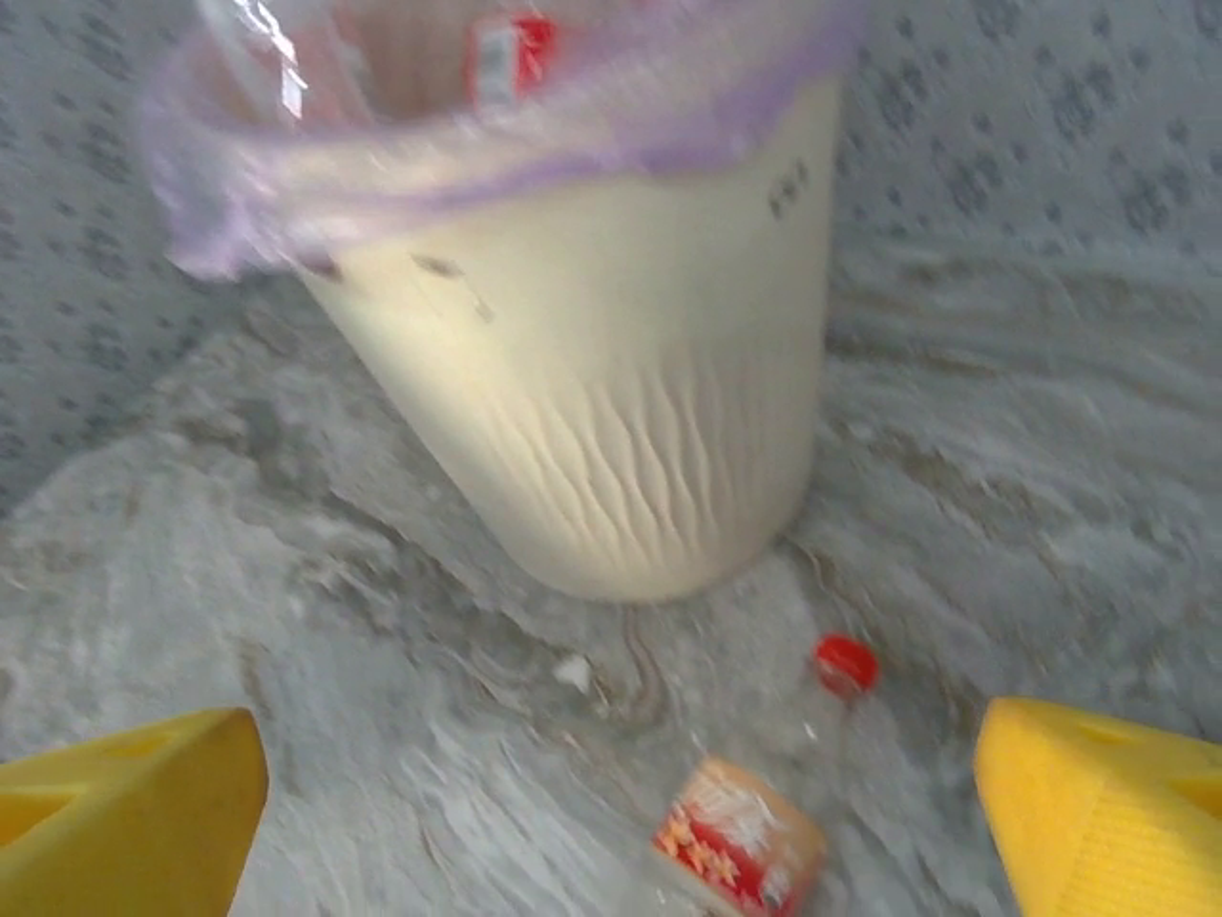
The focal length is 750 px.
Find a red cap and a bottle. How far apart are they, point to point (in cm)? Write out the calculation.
Red cap: at (846, 663), depth ~ 35.1 cm
Bottle: at (739, 841), depth ~ 28.9 cm
Offset across the image ~ 8.0 cm
Depth offset = 35.1 - 28.9 = 6.2 cm
Distance = sqrt(offset across the image**2 + depth offset**2) = sqrt(8.0**2 + 6.2**2) = 10.1 cm
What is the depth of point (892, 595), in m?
0.40
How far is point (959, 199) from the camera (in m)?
0.57
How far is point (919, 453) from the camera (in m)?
0.46
